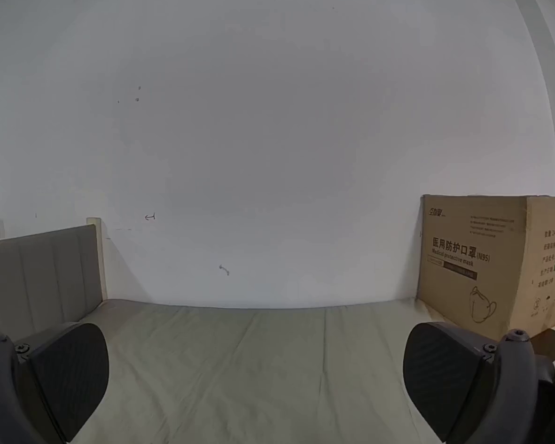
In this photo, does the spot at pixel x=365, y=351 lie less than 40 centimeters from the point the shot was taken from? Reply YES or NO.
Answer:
NO
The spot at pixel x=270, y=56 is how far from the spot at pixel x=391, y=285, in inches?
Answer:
47.4 inches
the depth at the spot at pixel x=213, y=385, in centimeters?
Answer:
59.5 centimeters
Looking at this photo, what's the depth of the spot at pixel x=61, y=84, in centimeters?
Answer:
96.0 centimeters
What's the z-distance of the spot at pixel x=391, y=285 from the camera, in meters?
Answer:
1.189 meters
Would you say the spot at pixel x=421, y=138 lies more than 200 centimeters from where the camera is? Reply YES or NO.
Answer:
NO
